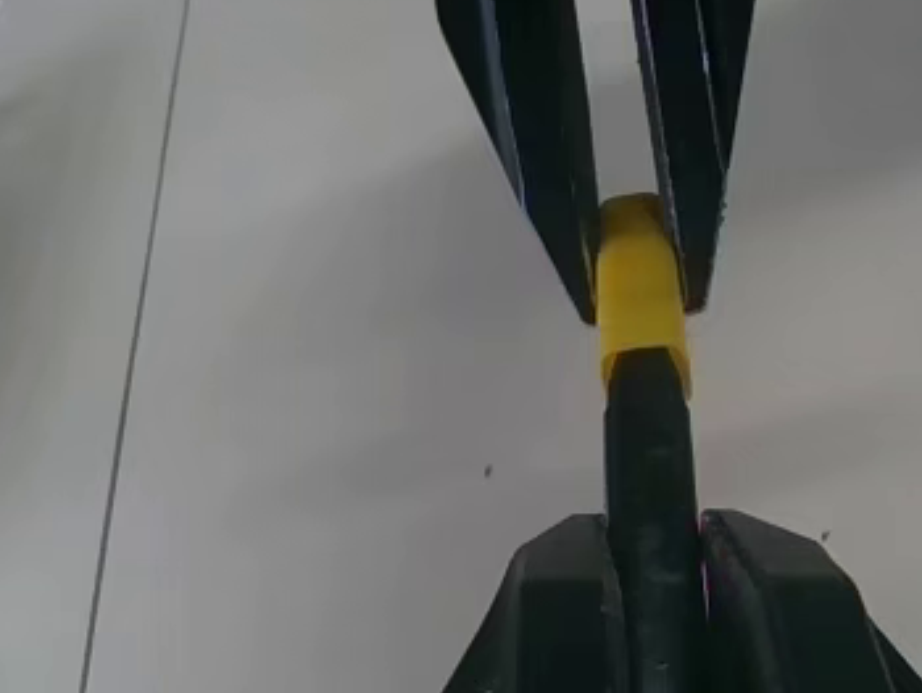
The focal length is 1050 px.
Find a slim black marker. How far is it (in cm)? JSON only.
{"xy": [644, 451], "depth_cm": 10.0}
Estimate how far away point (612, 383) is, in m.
0.110
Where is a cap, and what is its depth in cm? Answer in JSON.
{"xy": [633, 296], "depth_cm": 11.8}
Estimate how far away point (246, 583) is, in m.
0.230
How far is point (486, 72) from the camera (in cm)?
12.8
